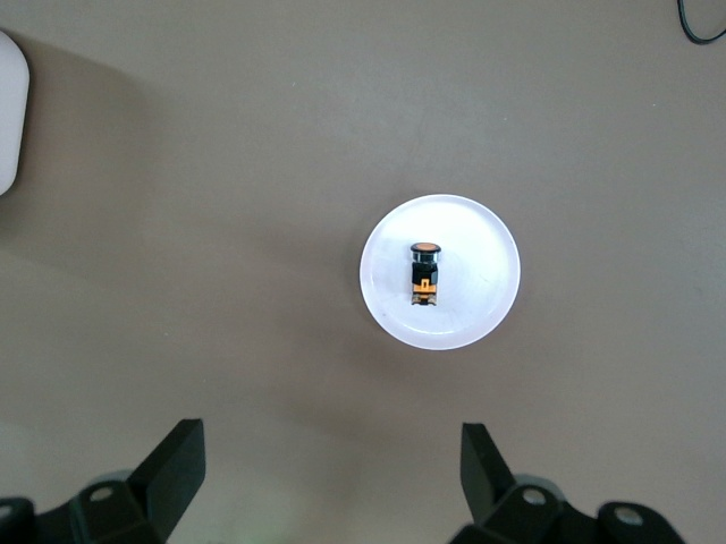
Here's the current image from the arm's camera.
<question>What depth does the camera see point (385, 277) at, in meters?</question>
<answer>About 0.530 meters</answer>
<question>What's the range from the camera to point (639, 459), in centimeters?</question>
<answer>About 56.0 centimeters</answer>
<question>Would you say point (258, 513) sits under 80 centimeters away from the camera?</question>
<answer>Yes</answer>
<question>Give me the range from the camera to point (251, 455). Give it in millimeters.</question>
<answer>About 597 millimeters</answer>
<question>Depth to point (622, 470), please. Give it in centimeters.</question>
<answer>About 56.5 centimeters</answer>
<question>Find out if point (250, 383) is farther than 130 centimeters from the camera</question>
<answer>No</answer>
